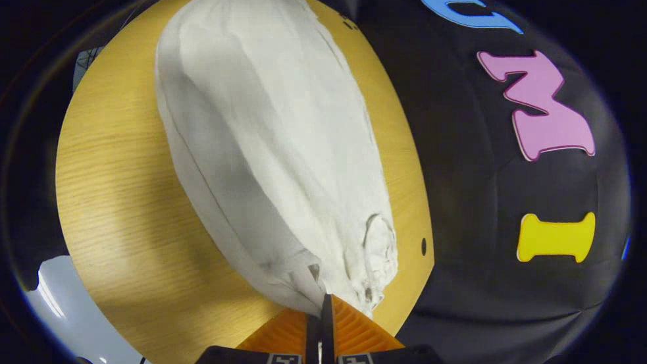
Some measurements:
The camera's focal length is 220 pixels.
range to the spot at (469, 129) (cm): 45.0
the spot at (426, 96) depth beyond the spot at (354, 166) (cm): 24.4
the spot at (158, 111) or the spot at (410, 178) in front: spot at (158, 111)
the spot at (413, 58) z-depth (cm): 48.7
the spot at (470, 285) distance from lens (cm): 50.5
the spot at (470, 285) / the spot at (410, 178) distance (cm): 49.8
